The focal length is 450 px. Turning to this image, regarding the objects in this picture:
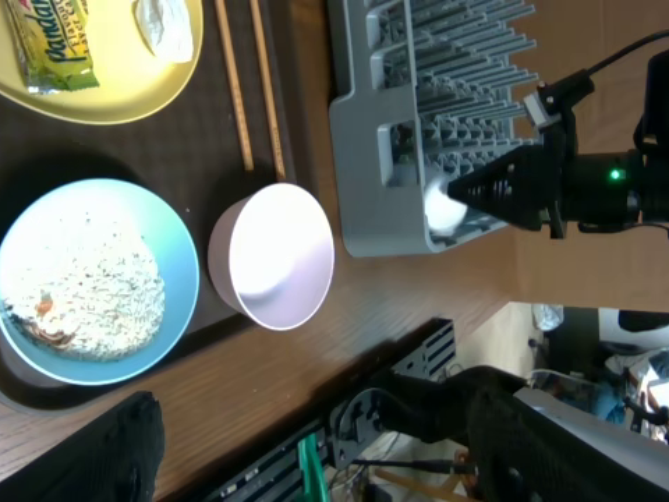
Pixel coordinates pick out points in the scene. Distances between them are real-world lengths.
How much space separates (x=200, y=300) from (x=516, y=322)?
3446 millimetres

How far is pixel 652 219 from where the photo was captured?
0.354 meters

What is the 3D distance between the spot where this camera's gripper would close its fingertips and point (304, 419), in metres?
0.384

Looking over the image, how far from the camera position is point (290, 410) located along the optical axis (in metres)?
0.444

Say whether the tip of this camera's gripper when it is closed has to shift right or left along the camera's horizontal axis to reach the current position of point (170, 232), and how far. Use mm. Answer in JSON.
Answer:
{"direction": "left", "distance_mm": 104}

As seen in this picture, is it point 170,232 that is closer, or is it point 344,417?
point 170,232

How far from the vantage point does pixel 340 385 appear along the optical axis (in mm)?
506

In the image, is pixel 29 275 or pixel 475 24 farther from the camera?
pixel 475 24

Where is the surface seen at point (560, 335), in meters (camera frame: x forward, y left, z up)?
(3.791, -1.848, -0.691)

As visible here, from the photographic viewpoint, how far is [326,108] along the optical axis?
48.4 cm

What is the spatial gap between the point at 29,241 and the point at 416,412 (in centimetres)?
38.4

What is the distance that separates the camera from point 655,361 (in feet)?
11.048

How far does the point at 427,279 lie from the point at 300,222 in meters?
0.306

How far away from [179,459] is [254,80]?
323 millimetres

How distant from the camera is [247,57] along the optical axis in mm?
393

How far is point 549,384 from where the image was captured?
129.80 inches

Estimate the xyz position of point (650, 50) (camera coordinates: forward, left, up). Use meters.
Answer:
(0.753, -0.509, 0.324)

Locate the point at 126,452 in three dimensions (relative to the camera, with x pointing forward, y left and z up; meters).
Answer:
(0.075, 0.036, -0.035)

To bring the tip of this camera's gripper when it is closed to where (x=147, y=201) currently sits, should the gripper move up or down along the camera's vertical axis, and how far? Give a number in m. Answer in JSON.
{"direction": "up", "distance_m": 0.065}

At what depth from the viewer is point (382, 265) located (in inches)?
22.32

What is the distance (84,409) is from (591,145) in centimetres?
87.4

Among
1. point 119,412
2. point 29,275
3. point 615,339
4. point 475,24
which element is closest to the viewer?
point 119,412

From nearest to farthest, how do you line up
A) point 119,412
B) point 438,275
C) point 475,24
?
point 119,412, point 475,24, point 438,275

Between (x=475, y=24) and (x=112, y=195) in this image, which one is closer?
(x=112, y=195)

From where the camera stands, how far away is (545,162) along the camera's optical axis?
373mm

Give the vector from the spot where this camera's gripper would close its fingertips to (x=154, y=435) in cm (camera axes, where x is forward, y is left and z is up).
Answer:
(-0.5, 3.1, -0.4)

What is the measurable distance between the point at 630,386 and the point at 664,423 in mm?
773
